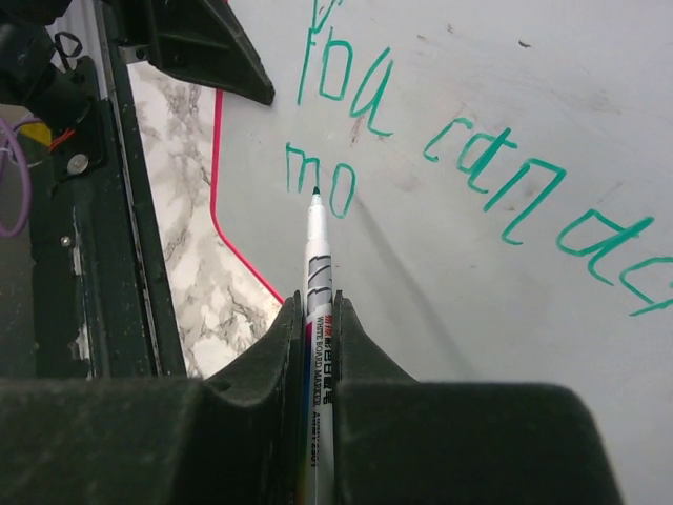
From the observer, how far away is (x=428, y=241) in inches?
8.27

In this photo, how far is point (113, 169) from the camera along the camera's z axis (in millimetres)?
497

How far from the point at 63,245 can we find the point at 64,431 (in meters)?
0.53

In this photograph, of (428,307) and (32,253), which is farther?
(32,253)

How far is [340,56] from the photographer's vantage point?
19.7cm

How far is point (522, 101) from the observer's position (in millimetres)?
151

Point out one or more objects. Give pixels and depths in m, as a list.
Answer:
- white board marker [319, 284]: 0.137 m

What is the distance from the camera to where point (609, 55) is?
12.5cm

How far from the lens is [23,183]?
1.542 ft

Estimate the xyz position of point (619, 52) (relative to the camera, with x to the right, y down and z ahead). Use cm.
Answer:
(8.5, -6.1, 12.3)

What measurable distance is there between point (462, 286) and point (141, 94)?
1.672 feet

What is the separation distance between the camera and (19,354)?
1.412 ft

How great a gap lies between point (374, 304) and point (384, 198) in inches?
2.91

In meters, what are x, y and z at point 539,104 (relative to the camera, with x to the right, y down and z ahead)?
(0.072, -0.054, 0.147)

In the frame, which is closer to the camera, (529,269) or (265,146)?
(529,269)

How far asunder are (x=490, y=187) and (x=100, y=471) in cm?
17.4

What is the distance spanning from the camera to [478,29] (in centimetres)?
14.9

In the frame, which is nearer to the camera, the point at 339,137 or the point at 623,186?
the point at 623,186
